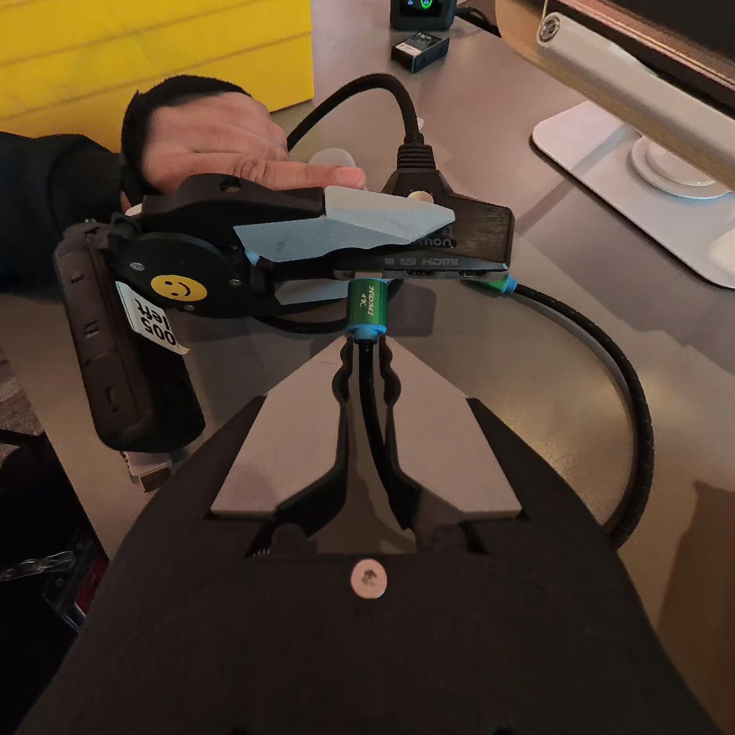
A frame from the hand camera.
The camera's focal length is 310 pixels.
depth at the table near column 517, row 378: 204 millimetres.
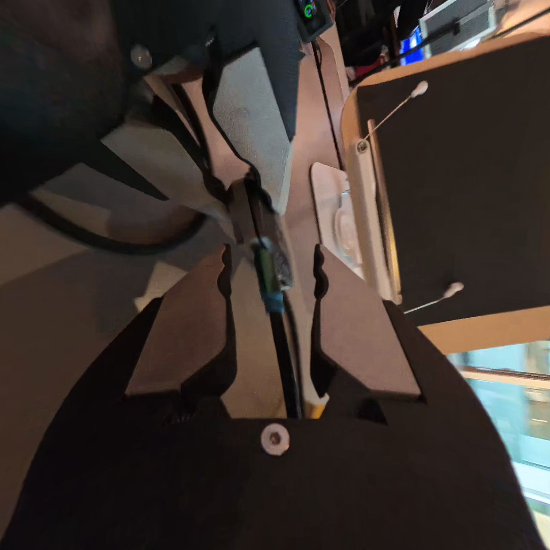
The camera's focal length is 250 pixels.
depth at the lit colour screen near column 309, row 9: 347 millimetres.
